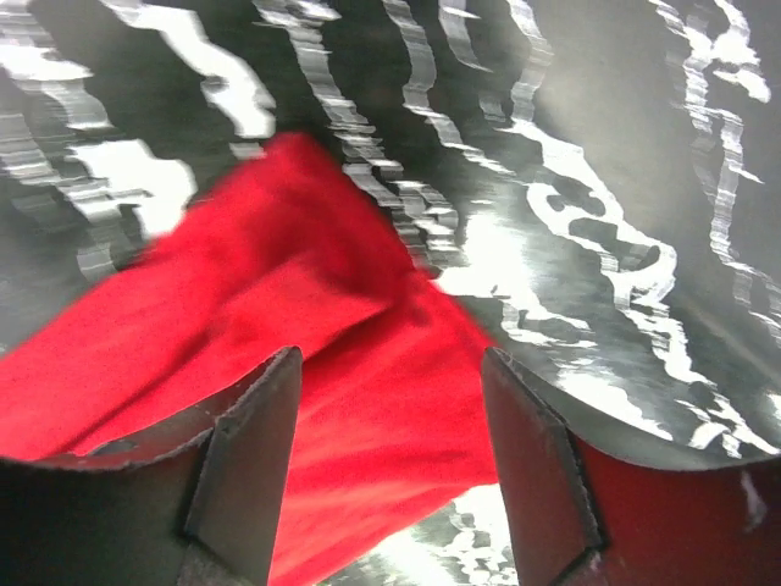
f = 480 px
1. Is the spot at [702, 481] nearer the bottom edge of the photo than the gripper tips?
Yes.
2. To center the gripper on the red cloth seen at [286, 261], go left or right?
The answer is left.
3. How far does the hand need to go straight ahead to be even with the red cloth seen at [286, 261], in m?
That'd be 0.060 metres.
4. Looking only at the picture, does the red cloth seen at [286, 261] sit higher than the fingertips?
Yes.
